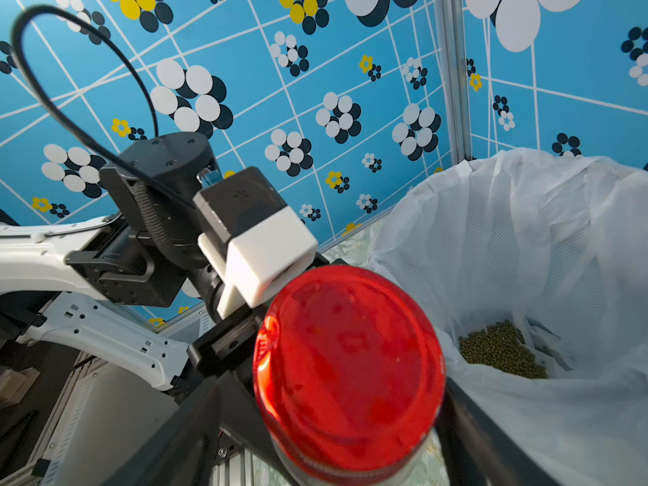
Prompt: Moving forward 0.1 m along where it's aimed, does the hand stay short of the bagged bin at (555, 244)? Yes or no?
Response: yes

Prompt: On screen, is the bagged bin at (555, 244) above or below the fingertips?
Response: above

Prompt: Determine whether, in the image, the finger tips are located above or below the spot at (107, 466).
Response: above

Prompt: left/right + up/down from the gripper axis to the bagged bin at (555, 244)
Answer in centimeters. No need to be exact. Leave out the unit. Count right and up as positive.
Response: [26, -5]

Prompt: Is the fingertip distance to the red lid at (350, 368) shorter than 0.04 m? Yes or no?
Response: yes

